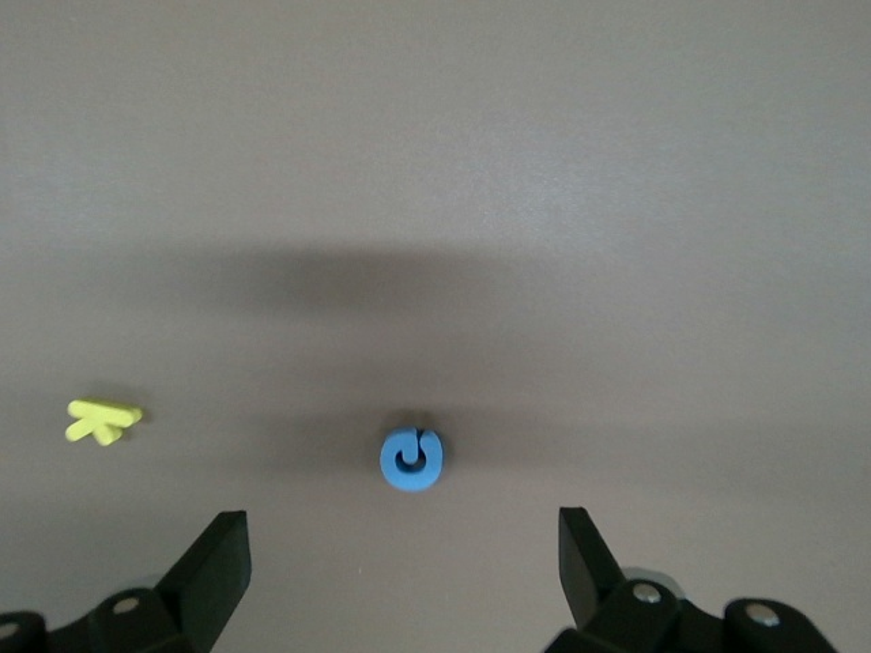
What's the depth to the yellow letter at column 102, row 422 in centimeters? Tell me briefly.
I'd say 26.6 centimetres.

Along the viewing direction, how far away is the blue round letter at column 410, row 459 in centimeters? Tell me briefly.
The camera is 26.5 centimetres from the blue round letter at column 410, row 459.

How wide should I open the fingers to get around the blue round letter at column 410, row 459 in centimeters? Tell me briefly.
Roughly 3.2 centimetres.

